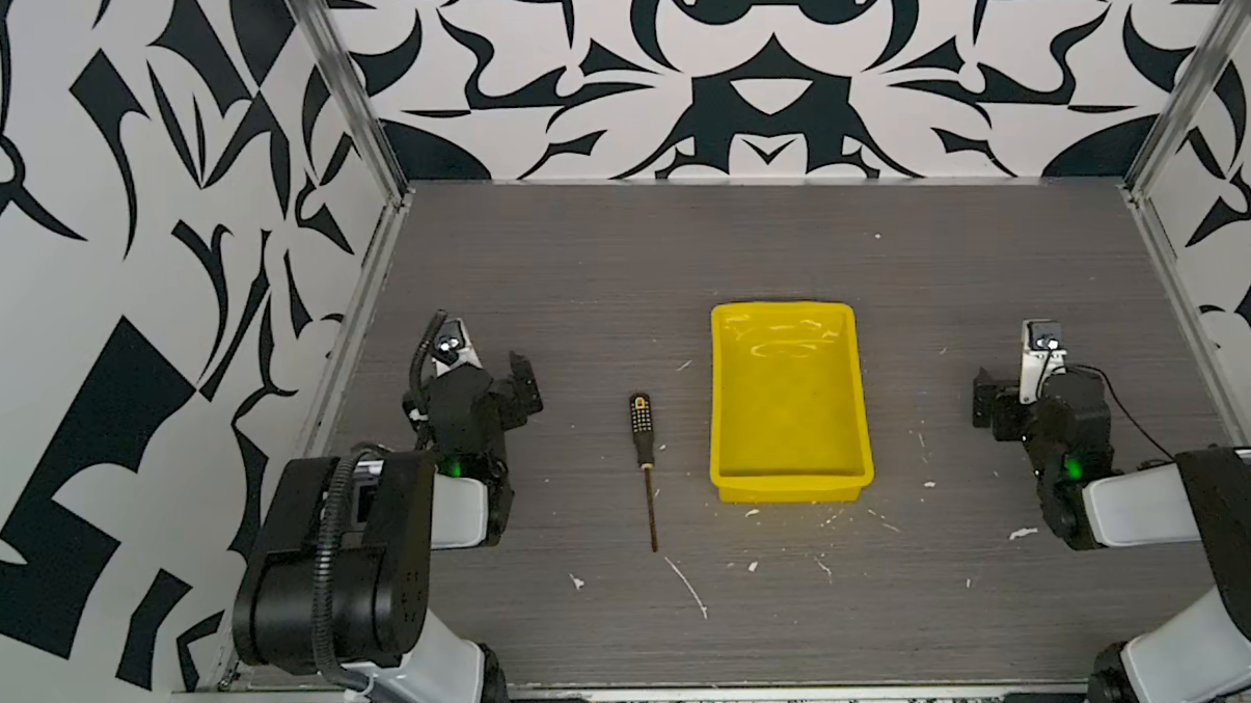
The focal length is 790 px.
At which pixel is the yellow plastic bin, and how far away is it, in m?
(789, 417), 0.971 m
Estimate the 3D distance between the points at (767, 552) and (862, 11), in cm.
69.9
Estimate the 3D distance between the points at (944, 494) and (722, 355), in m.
0.306
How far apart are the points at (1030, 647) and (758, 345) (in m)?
0.468
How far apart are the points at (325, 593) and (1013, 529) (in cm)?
71.2
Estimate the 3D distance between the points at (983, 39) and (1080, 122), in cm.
22.8
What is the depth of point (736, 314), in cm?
100.5
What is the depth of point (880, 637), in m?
0.819
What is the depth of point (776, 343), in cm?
104.7
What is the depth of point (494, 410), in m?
0.768
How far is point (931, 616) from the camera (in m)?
0.838
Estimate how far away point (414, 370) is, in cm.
68.7
